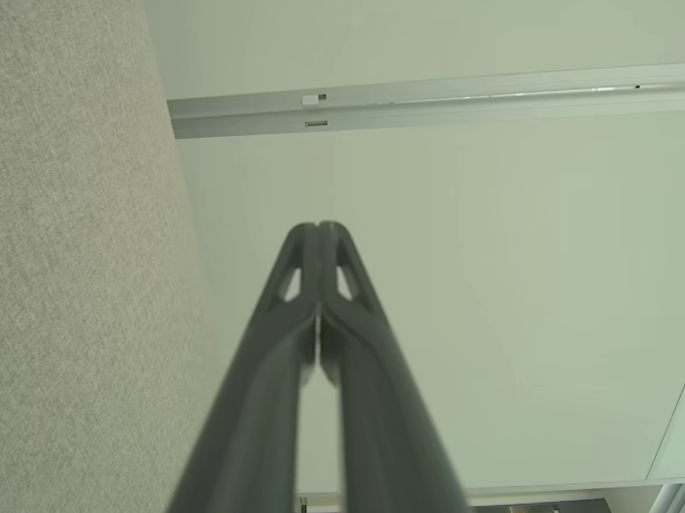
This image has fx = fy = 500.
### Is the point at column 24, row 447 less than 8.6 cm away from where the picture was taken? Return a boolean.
False

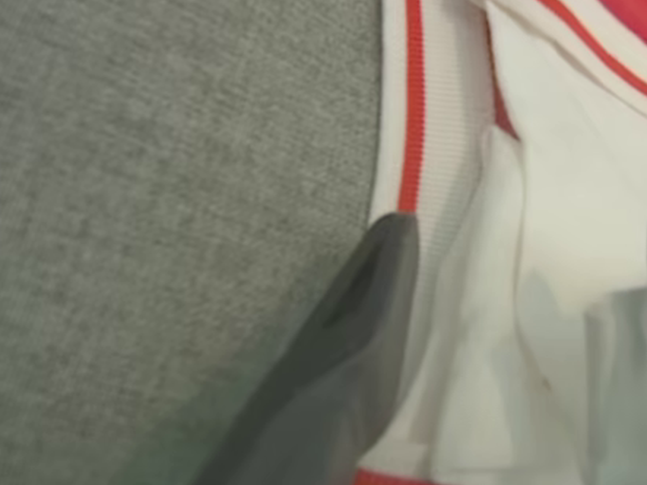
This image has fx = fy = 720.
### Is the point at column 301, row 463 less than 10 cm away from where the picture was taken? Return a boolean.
True

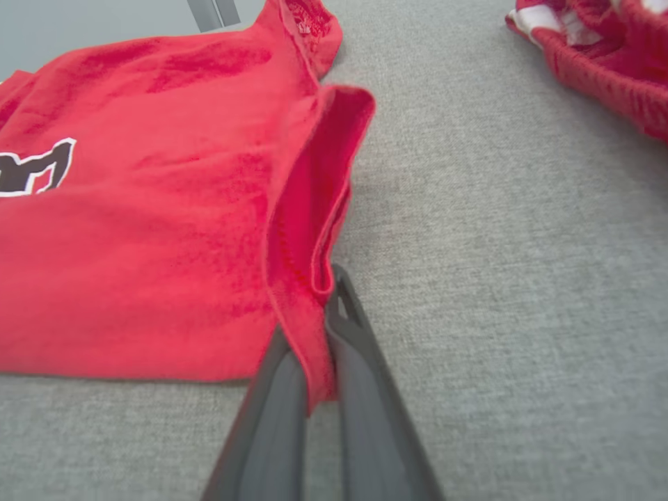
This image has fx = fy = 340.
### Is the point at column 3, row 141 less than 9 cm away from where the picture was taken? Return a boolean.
False

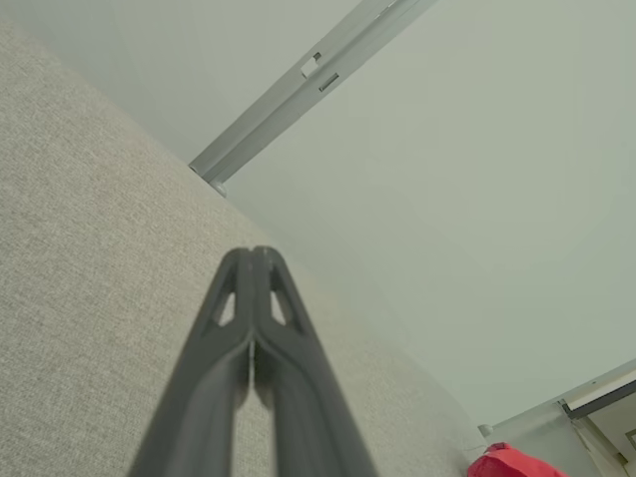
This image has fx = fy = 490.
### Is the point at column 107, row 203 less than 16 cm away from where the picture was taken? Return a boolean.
False

